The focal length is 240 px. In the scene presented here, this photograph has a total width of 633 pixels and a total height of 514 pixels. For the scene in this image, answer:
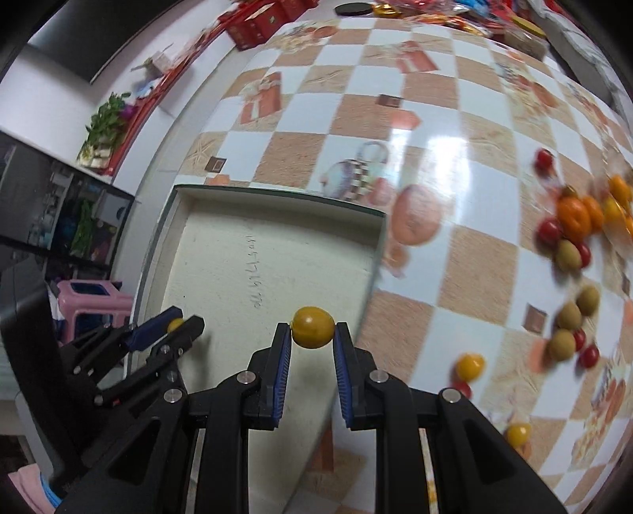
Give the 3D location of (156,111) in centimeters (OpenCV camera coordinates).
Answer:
(-91.4, -93.7, 99.0)

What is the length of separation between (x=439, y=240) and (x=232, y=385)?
0.165 m

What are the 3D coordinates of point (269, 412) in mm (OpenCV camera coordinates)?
(-12, 43, 63)

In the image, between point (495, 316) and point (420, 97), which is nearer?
point (495, 316)

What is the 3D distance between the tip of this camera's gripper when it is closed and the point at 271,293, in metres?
0.072

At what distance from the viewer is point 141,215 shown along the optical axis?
1.150 meters

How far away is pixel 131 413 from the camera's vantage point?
0.084 meters

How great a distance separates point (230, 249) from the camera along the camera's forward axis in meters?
0.212

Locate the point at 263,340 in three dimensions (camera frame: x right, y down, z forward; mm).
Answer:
(-38, 56, 187)

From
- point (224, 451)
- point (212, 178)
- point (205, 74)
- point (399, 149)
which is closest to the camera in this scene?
point (224, 451)

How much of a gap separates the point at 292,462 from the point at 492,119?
37.7 centimetres

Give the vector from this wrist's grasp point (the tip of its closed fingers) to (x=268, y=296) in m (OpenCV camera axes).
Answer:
(-0.035, -0.016, 0.063)

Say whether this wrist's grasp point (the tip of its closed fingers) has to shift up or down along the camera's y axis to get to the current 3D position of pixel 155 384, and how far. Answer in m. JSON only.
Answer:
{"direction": "down", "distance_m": 0.030}

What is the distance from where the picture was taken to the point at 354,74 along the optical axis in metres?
0.218

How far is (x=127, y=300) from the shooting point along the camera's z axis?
96.1 centimetres

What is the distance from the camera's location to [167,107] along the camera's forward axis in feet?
3.416

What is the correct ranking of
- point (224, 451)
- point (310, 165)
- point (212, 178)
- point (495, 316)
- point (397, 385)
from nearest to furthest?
point (224, 451) → point (397, 385) → point (495, 316) → point (310, 165) → point (212, 178)

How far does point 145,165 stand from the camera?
43.47 inches

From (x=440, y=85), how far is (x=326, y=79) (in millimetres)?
136

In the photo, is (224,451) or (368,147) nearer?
(224,451)

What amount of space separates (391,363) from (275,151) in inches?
8.61

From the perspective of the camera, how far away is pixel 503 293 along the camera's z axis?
0.140m

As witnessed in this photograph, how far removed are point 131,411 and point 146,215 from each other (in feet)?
4.588

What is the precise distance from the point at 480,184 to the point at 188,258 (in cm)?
28.2

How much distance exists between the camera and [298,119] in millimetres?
225

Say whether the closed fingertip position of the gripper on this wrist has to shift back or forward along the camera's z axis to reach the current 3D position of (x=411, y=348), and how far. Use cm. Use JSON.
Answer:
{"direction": "forward", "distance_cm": 2.7}

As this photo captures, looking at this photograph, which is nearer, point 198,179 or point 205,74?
point 198,179
